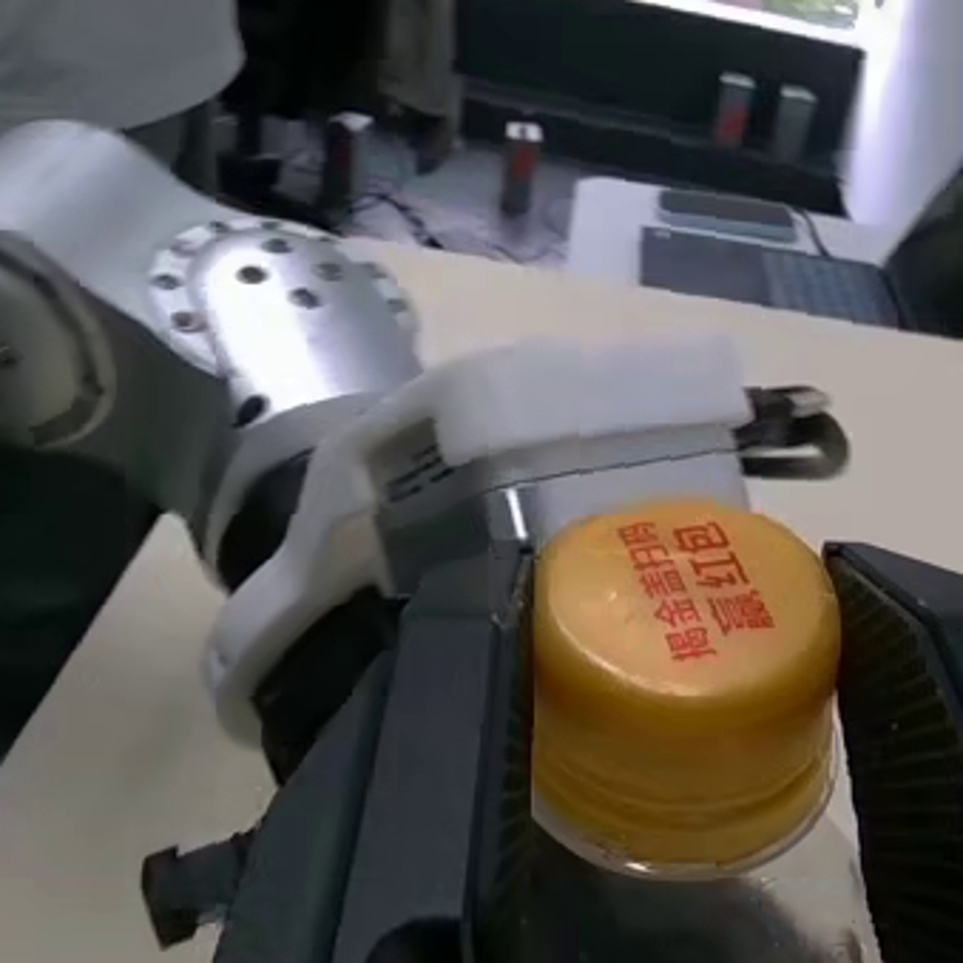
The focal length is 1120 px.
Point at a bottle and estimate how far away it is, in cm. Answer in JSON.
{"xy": [688, 853], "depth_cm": 9.2}
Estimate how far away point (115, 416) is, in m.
0.232
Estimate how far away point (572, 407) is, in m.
0.124
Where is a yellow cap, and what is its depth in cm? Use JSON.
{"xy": [683, 612], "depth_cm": 9.2}
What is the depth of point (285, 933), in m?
0.060
